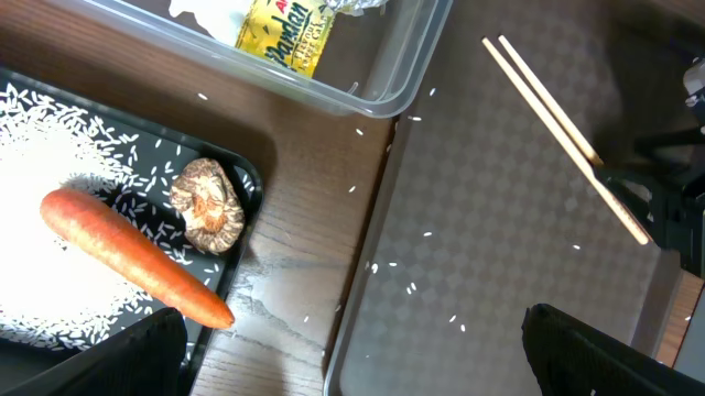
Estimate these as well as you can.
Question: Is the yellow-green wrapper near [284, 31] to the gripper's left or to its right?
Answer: left

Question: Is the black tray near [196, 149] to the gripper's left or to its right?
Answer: left

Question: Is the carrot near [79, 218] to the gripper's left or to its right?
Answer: left

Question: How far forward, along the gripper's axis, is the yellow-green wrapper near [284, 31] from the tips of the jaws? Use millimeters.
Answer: 190 millimeters

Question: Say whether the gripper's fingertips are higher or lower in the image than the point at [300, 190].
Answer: lower

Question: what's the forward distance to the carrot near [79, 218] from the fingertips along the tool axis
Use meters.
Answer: 0.109 meters

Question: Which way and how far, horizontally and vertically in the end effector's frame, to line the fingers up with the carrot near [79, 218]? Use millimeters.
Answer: 160 millimeters left, 29 millimeters down

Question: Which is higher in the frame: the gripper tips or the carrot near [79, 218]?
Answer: the carrot near [79, 218]

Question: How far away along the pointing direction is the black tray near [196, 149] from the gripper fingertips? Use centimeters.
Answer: 16.7 centimeters

